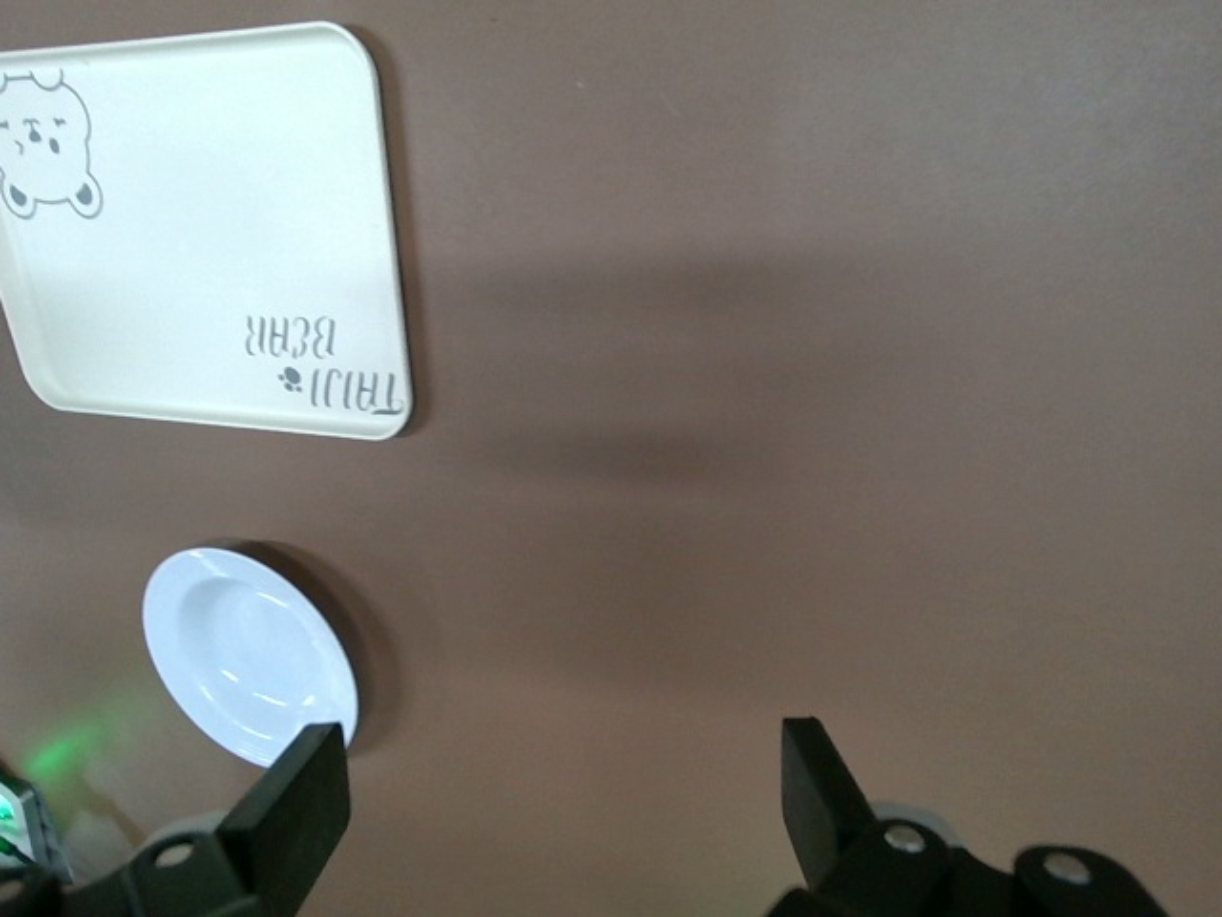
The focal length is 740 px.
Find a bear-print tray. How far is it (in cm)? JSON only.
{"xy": [201, 256], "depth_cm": 53.6}
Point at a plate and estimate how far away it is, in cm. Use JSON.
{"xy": [249, 658], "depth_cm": 65.1}
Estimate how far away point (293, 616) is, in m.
0.609
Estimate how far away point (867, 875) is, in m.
0.097
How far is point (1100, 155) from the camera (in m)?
0.349
